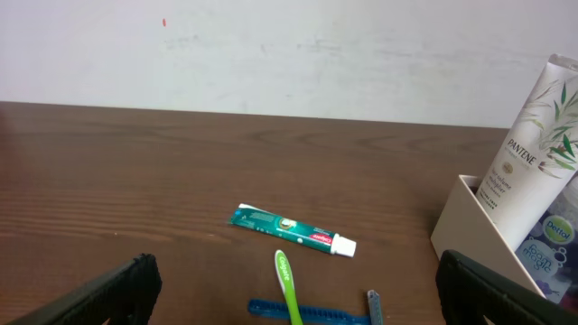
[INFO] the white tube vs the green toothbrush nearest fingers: The green toothbrush.
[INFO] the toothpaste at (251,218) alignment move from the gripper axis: 1.8 inches to the left and 5.2 inches down.
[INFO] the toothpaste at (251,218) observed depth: 13.2 inches.
